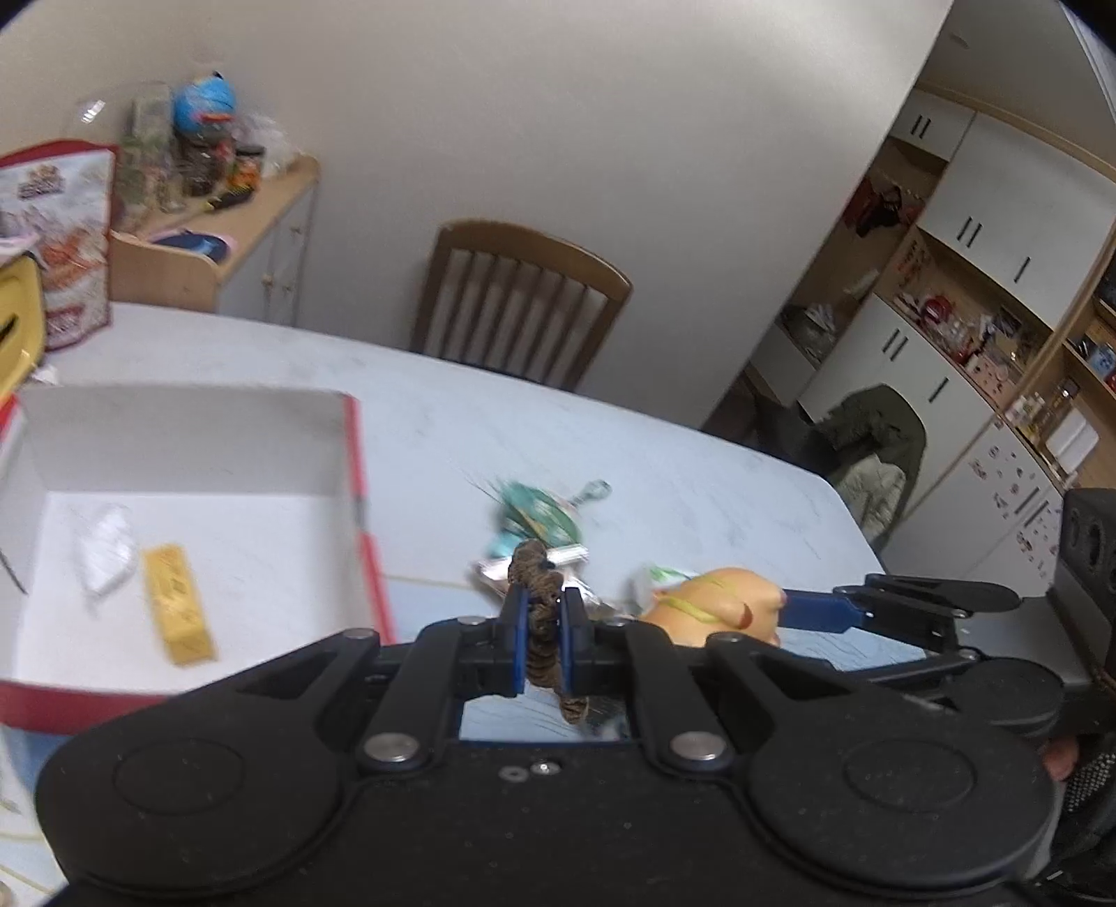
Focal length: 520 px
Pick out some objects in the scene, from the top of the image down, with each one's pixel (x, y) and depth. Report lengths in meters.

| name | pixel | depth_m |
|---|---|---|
| blue globe | [213, 95] | 0.624 |
| white plastic wrapper | [280, 153] | 0.761 |
| glass jar | [201, 162] | 0.609 |
| glass jar | [247, 165] | 0.678 |
| glass jar | [171, 188] | 0.595 |
| brown wooden chair | [510, 298] | 1.131 |
| teal keychain toy | [527, 512] | 0.433 |
| white plastic wrapper | [651, 580] | 0.416 |

